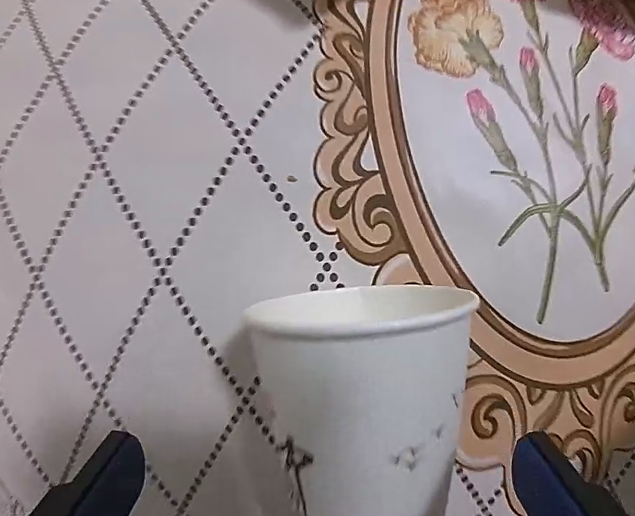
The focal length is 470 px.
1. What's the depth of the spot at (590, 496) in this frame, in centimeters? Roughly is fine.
The camera is 7 cm from the spot at (590, 496).
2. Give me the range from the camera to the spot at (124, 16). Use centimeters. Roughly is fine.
The spot at (124, 16) sits about 20 cm away.
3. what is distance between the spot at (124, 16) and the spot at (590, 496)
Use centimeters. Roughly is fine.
They're about 26 cm apart.
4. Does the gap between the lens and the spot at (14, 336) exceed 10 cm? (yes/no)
yes
